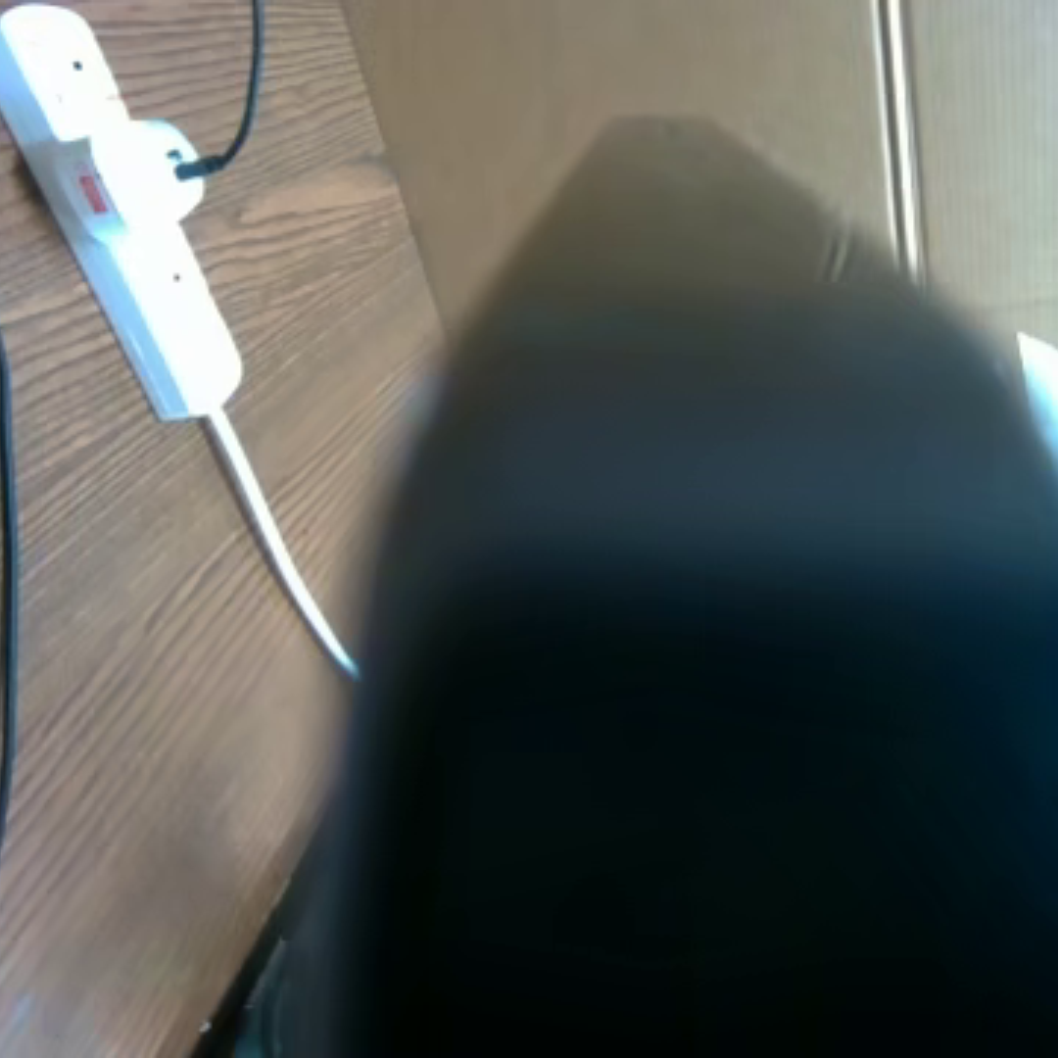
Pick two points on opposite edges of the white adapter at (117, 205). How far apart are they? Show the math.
True size ≈ 6.2 cm
Endpoints: (65, 232), (175, 176)
Apparent size = √((175 - 65)² + (232 - 176)²) = 123 px
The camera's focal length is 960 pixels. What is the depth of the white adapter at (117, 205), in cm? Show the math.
Distance = focal length · true size / apparent size = 960 · 6.2 / 123 = 48.4 cm
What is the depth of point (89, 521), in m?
0.479
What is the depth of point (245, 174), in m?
0.636
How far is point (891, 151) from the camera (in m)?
0.792
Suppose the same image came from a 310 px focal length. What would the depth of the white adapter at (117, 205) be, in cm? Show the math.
Distance = focal length · true size / apparent size = 310 · 6.2 / 123 = 15.6 cm
